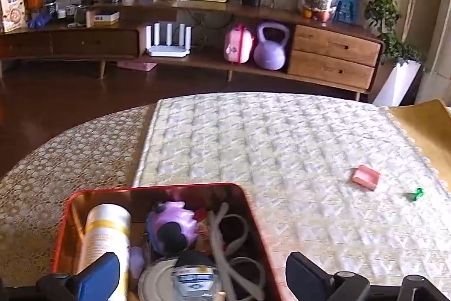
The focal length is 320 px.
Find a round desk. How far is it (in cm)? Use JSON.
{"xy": [314, 152], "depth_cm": 50.3}
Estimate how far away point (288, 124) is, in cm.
56.6
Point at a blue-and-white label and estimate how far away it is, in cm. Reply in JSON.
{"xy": [183, 293], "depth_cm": 25.0}
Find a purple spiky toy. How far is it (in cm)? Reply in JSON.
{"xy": [173, 227], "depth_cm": 29.4}
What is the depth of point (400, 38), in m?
1.502
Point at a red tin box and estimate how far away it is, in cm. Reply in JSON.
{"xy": [256, 239], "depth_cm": 29.6}
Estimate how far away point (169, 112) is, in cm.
56.8
